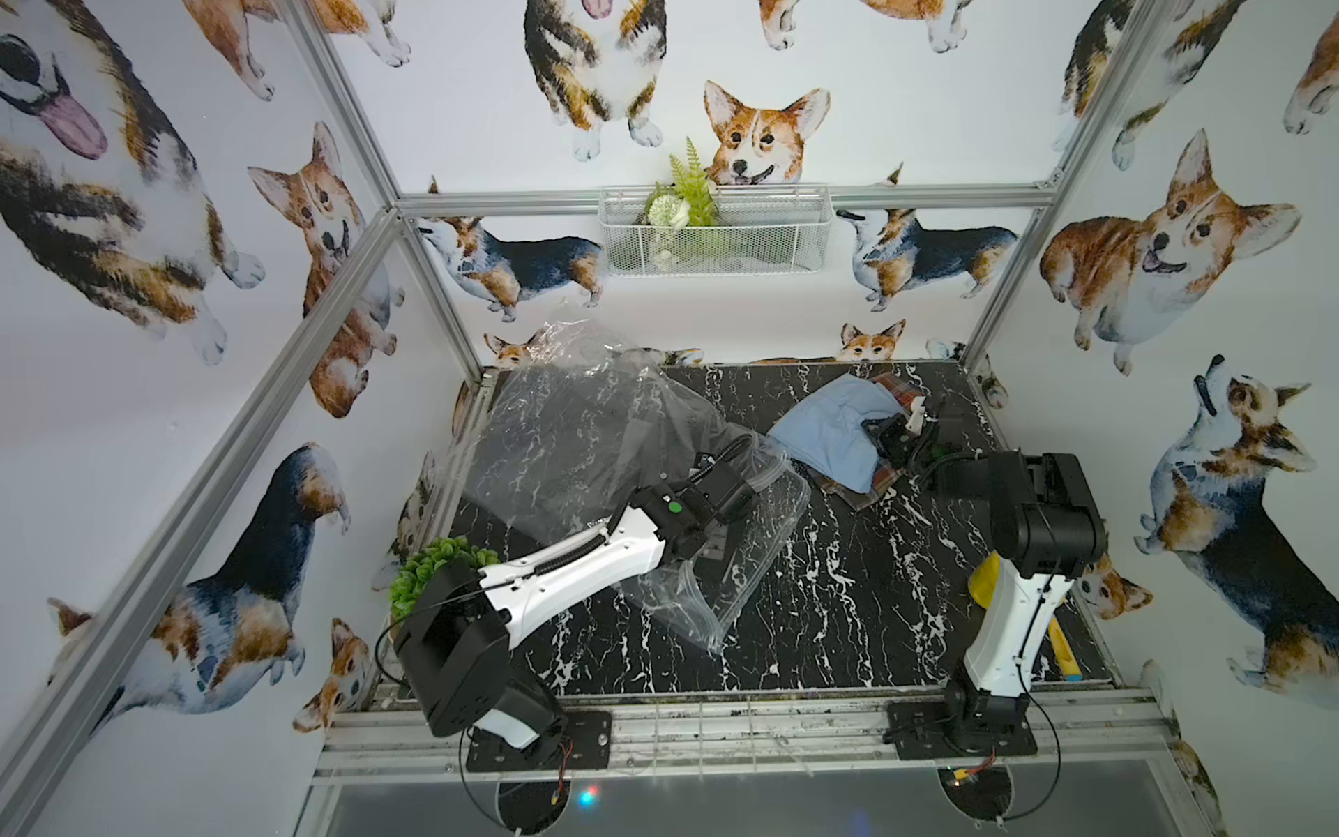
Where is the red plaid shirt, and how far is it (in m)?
(905, 396), 1.141 m
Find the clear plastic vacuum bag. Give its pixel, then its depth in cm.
(589, 419), 114.8 cm
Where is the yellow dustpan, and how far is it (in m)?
(1062, 653), 0.816 m
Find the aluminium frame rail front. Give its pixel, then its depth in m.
(1124, 729), 0.777 m
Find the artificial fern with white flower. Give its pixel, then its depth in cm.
(678, 212), 83.0 cm
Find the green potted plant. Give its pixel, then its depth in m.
(456, 549), 0.759 m
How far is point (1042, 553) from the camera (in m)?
0.555
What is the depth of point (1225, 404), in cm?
68.1
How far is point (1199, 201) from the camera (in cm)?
71.1
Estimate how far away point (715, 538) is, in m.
0.744
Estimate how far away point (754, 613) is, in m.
0.873
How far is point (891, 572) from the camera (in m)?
0.919
